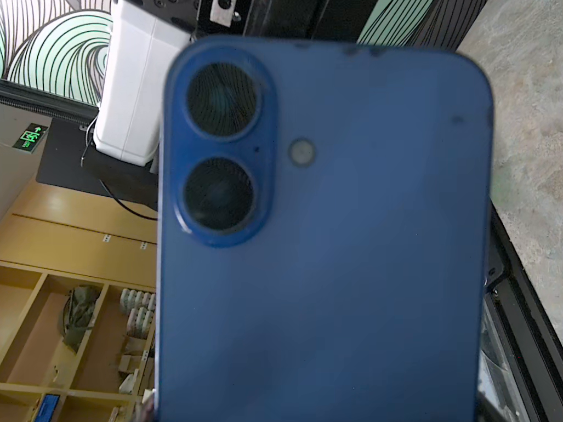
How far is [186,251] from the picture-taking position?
83 millimetres

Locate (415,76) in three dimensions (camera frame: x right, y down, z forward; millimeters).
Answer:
(29, -27, 76)

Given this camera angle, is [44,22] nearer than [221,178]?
No

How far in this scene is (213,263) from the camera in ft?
0.275

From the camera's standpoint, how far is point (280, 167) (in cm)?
8.1

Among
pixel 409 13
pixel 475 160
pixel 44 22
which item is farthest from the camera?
pixel 44 22

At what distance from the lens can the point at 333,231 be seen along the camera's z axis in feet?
0.270

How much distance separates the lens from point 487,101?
0.075m

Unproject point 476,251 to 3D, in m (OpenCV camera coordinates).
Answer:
(0.044, 0.009, 0.080)

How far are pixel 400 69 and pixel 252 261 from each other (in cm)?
5.1

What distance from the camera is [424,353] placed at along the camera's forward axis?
0.084 m

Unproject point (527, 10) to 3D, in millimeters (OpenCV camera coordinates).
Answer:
(318, -243, 445)

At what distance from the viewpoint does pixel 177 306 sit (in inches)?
3.30

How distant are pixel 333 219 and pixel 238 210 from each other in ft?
0.069

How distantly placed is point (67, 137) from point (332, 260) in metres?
0.922

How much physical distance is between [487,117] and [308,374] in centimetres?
6.8

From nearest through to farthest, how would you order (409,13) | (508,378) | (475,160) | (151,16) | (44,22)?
(475,160), (151,16), (508,378), (409,13), (44,22)

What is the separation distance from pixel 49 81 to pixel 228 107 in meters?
0.787

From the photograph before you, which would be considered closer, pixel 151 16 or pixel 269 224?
pixel 269 224

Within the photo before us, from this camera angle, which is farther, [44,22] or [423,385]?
[44,22]

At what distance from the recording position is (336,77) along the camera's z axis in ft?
0.254

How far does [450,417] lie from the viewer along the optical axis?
84 millimetres
